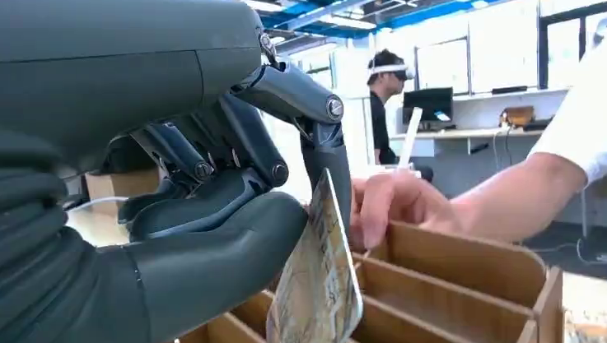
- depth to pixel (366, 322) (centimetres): 18.7
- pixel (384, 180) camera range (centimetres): 23.9
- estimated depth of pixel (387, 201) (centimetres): 23.2
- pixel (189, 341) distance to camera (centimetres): 24.9
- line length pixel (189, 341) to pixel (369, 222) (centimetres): 15.4
